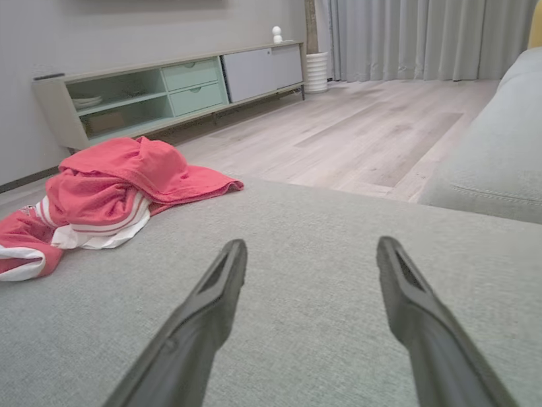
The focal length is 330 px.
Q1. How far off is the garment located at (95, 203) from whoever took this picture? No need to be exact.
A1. 0.39 m

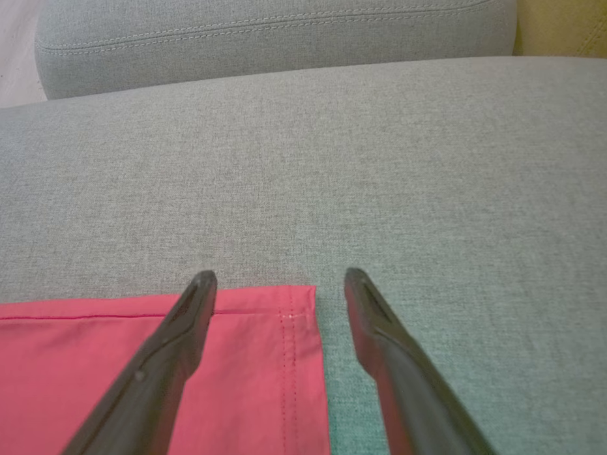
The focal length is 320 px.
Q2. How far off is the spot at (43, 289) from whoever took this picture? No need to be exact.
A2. 0.15 m

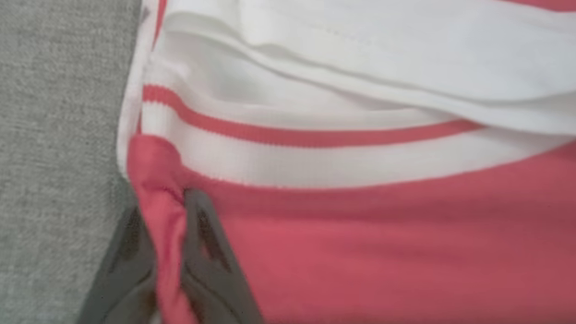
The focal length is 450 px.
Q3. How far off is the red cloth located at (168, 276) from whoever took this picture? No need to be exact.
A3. 0.08 m

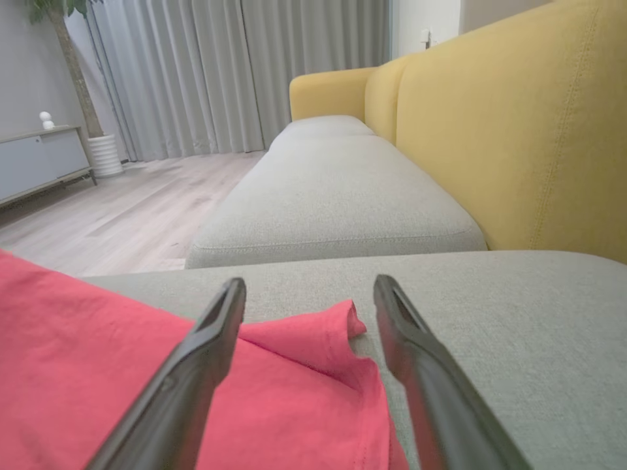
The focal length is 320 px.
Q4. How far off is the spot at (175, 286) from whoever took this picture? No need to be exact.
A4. 0.37 m

